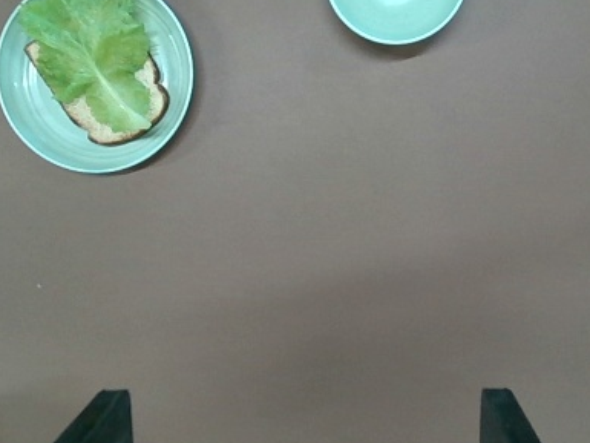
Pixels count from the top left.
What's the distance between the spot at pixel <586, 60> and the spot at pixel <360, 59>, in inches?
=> 9.1 inches
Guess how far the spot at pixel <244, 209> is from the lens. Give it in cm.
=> 62.5 centimetres
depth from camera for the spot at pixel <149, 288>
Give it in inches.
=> 25.4 inches
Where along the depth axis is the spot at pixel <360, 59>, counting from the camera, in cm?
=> 59.3 centimetres
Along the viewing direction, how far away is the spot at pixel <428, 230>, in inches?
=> 24.0 inches
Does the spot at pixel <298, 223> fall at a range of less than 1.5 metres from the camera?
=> Yes
